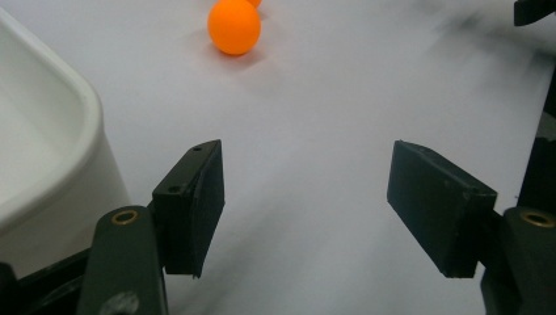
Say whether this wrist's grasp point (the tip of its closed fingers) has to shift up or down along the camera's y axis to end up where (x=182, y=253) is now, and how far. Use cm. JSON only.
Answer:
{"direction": "down", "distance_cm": 1.7}

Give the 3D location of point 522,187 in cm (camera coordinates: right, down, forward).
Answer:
(17.4, 2.1, 20.1)

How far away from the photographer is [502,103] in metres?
0.255

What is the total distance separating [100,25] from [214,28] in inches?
3.77

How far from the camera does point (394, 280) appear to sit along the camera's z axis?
5.77 inches

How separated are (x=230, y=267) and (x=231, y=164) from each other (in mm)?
59

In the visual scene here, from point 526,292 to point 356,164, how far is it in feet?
0.443

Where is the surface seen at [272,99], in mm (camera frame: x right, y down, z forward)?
(-4, -42, 207)

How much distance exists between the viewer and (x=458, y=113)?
9.24 inches

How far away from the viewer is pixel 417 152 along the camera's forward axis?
9.1 centimetres

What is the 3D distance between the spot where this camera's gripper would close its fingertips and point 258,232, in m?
0.052

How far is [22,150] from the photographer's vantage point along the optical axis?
0.484 feet

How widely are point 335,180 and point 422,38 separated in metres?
0.219

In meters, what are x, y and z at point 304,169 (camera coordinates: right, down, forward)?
(0.017, 0.008, 0.177)

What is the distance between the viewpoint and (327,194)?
6.66 inches

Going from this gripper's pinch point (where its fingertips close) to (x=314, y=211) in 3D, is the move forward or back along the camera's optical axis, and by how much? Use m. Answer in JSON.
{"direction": "forward", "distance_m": 0.048}

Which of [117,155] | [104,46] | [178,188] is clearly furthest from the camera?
[104,46]

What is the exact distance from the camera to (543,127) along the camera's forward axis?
243 millimetres

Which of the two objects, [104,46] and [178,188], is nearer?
[178,188]

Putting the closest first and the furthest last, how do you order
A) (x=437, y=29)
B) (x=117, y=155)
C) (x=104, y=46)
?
1. (x=117, y=155)
2. (x=104, y=46)
3. (x=437, y=29)

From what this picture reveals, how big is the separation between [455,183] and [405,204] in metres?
0.024

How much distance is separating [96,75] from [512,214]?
0.230 m

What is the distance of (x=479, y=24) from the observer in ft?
1.096

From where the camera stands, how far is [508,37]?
326 millimetres

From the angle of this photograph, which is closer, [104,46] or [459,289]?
[459,289]

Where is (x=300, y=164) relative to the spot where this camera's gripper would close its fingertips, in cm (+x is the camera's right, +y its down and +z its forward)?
(0.5, -0.3, 6.5)
